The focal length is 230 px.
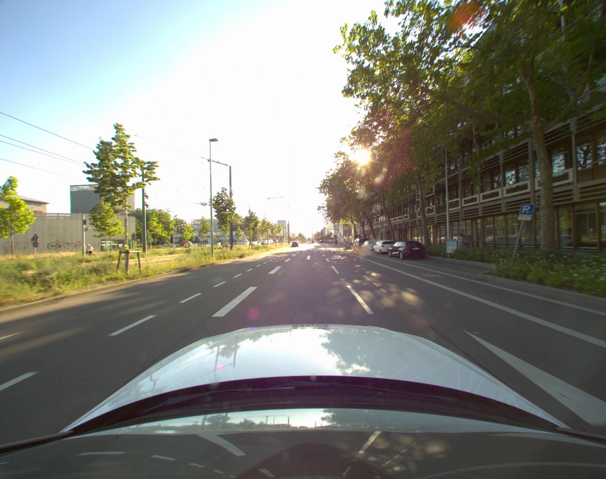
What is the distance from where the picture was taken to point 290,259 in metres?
18.6

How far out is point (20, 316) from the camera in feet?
14.8

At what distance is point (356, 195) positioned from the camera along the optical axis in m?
28.8

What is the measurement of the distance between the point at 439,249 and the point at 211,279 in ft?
55.5

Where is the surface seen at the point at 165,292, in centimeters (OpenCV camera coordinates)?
(-419, 157, 669)

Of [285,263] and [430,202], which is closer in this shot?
[285,263]

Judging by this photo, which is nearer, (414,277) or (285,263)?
(414,277)

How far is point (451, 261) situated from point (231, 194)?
21.8 m

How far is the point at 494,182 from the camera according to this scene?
69.2 feet

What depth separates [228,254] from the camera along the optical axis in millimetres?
18396

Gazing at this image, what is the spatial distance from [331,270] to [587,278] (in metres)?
8.26

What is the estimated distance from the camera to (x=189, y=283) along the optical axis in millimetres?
8129

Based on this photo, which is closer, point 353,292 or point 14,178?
point 353,292

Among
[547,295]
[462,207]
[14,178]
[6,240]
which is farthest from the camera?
[6,240]

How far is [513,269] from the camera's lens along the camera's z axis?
330 inches

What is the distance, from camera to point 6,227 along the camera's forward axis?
24639 millimetres

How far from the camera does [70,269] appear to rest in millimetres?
7937

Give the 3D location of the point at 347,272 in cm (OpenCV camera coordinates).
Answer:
(183, 157, 1039)

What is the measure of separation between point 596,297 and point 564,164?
53.5 feet

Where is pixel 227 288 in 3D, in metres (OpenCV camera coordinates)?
(-2.52, 1.57, 7.20)

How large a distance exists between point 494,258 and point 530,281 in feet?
16.4

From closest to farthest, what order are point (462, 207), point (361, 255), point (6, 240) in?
point (361, 255) → point (462, 207) → point (6, 240)

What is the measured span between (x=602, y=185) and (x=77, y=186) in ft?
228
